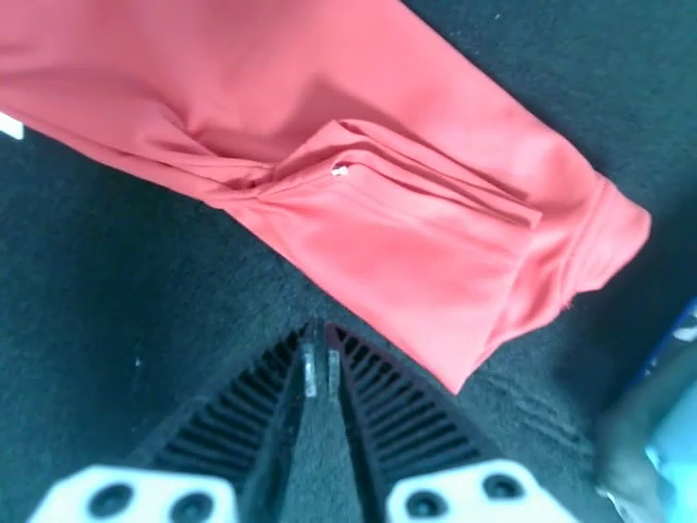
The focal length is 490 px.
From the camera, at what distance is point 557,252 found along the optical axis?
25.0 cm

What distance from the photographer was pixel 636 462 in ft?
0.702

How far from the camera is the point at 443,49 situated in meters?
0.237

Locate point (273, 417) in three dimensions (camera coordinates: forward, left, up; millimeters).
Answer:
(96, 13, -32)

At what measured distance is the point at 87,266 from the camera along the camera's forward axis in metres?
0.242

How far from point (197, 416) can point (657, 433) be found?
8.02 inches

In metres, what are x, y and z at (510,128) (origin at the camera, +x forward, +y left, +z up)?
(0.243, -0.082, 0.062)

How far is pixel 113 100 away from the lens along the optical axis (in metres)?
0.232

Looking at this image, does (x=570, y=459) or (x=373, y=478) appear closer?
(x=373, y=478)

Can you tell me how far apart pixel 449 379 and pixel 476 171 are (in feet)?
0.347

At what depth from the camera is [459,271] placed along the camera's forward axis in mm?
247

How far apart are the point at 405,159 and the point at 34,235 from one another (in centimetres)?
18.3

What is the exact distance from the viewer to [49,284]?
243mm

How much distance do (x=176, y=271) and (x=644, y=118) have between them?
24.5 centimetres

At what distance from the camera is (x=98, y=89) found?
0.233 m

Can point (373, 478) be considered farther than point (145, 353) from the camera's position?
No

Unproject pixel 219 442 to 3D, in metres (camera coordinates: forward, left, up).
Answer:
(0.088, 0.022, -0.034)

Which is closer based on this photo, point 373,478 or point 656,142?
point 373,478

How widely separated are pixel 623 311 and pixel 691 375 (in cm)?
4.9

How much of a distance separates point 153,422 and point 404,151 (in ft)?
0.612

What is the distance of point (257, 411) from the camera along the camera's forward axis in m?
0.097
